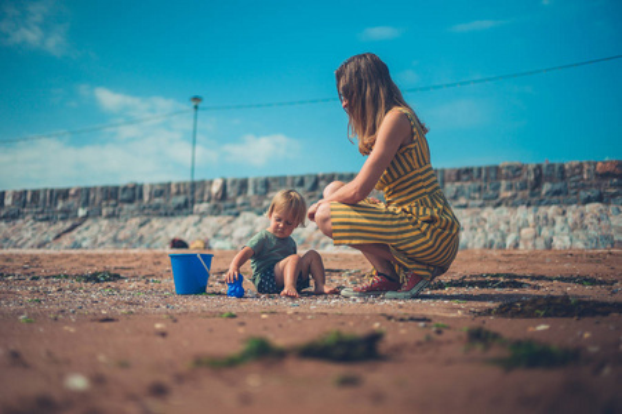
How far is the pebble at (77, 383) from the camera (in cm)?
126.6
